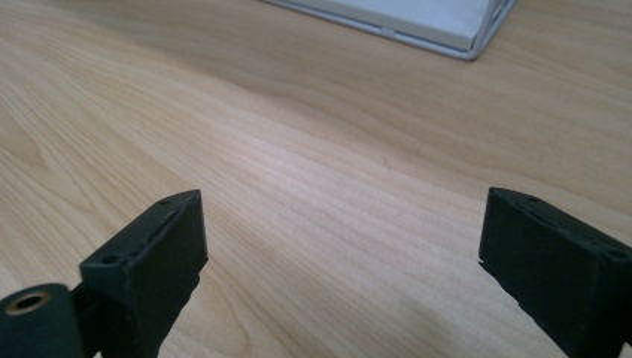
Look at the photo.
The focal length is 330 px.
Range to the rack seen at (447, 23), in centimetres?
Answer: 20.2 centimetres
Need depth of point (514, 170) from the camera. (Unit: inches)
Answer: 6.0 inches
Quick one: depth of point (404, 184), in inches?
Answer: 6.1 inches
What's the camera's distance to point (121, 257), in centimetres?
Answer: 6.0 centimetres
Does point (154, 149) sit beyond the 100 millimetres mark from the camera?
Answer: Yes
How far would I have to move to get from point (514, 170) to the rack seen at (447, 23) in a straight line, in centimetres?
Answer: 10.6 centimetres
